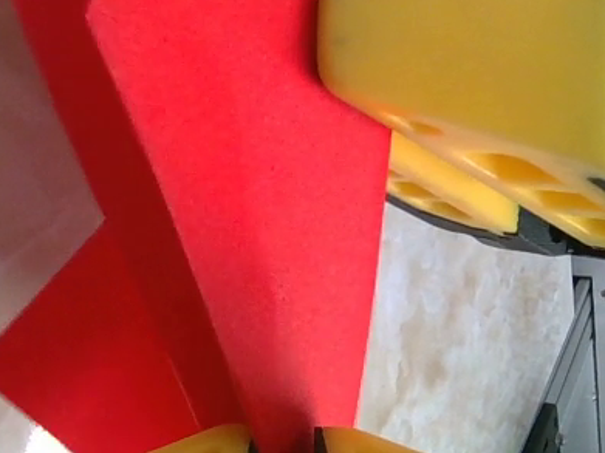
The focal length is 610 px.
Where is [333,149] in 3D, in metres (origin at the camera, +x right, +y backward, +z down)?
(0.004, -0.086, -0.011)

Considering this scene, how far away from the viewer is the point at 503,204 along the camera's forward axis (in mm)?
117

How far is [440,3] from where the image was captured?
0.070 meters

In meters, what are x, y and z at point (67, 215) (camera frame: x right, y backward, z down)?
(-0.057, -0.145, -0.003)

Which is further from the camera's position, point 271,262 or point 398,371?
point 398,371

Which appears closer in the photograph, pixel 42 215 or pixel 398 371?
pixel 42 215

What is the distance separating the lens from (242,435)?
84 millimetres

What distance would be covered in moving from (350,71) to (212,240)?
2.7 cm

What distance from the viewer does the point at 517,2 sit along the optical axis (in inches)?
2.64

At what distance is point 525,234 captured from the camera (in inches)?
4.93

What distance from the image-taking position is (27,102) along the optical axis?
0.136 m

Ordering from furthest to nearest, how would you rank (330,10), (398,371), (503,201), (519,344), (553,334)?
(553,334) > (519,344) > (398,371) > (503,201) > (330,10)

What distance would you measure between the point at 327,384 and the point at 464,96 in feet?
0.154

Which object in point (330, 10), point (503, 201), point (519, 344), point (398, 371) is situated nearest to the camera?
point (330, 10)

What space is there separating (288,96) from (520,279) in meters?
0.426

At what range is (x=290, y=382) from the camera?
8.7cm

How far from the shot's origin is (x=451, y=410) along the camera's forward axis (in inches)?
13.99

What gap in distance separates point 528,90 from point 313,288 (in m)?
0.039

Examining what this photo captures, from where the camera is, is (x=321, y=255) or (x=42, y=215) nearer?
(x=321, y=255)

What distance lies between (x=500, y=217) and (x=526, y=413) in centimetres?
43.0

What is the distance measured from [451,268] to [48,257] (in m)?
0.254

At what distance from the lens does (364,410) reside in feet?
0.883

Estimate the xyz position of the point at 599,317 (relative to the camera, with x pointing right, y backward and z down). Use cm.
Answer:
(34.5, -71.1, 10.6)
